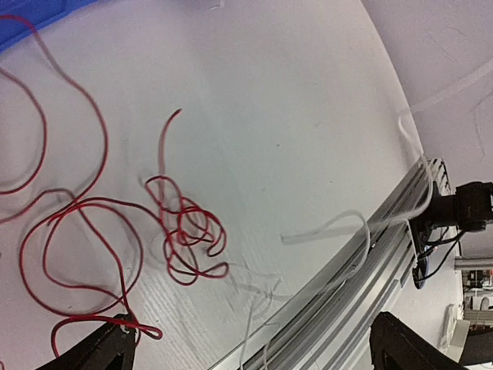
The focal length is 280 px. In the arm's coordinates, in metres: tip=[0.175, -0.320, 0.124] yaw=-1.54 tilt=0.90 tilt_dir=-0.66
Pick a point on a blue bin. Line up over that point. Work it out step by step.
Blue bin: at (41, 12)
Where the gripper would land: (149, 290)
Offset right in the image ≈ -0.114 m
Offset up in the image ≈ 0.169 m
Image right, in the arm's axes = (cos(yaw), sin(yaw)) = (cos(-1.54), sin(-1.54)) = (0.031, -1.000)
Image up, in the arm's axes = (-sin(yaw), cos(yaw)) = (1.000, 0.031)
Move = offset right × image right + offset up × image up = -0.114 × (0.031, -1.000) + 0.169 × (1.000, 0.031) = (0.165, 0.119) m
New position = tip + move = (0.175, -0.320) + (0.165, 0.119) = (0.340, -0.201) m
Distance to move = √(0.165² + 0.119²) = 0.203 m
Already lined up (within 0.02 m)? 0.203 ≥ 0.02, so no
